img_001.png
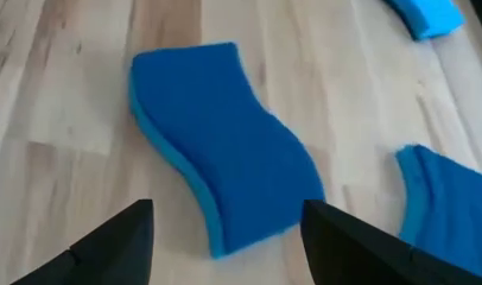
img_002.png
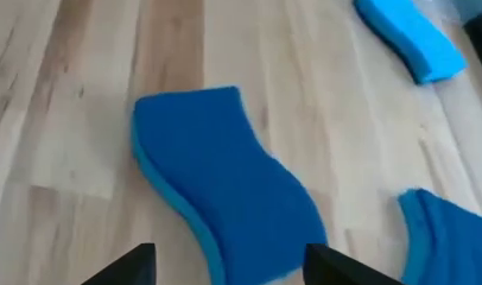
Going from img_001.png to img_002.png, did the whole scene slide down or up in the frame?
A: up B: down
B
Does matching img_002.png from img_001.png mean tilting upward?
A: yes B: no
A
